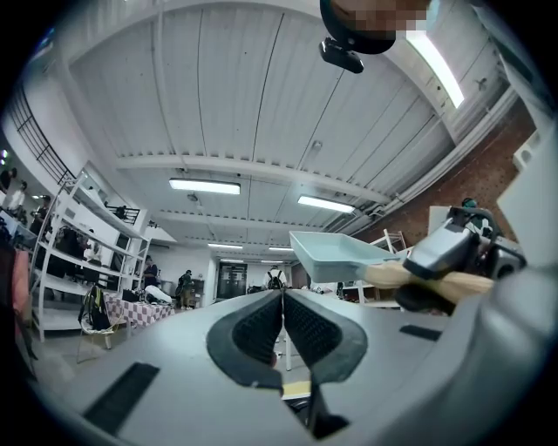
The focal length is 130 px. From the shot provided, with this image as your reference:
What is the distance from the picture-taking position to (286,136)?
159.0 centimetres

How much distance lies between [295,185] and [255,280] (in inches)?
149.31

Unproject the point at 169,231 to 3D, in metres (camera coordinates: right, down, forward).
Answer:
(-3.788, 0.242, 3.689)

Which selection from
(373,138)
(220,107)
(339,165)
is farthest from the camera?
(339,165)

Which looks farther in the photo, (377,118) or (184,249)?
(184,249)

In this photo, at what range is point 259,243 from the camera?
482.6 cm

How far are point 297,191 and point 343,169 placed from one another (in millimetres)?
969

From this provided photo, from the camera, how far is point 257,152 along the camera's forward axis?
181.6 cm

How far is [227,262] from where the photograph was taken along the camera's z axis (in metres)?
4.71

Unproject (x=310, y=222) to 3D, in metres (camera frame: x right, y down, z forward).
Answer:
(0.910, -0.049, 3.965)

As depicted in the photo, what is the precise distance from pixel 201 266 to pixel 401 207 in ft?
21.34

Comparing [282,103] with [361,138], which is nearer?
[282,103]

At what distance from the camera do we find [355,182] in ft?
7.80

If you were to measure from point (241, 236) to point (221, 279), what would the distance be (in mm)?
1817

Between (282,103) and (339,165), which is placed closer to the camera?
(282,103)

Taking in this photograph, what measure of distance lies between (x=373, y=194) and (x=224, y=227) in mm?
4080

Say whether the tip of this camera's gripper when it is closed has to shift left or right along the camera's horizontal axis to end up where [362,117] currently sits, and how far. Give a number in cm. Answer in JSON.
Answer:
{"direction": "right", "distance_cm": 103.7}

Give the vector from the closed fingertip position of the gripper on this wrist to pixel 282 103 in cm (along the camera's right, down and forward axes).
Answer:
(1.3, -143.6, 107.6)

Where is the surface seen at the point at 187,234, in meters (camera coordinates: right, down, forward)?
(-3.416, 0.385, 4.187)

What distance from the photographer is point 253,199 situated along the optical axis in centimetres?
285.6

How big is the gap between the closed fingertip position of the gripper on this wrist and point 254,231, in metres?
4.08

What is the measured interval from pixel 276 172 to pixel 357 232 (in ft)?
10.37

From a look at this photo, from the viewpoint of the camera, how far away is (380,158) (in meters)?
1.80

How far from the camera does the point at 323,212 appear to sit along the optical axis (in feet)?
11.13

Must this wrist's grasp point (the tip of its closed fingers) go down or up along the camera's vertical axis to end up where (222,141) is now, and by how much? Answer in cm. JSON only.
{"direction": "up", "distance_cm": 122.0}

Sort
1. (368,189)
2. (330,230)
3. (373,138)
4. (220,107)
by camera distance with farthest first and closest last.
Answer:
(330,230) → (368,189) → (373,138) → (220,107)

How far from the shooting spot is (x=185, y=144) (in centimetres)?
150.6
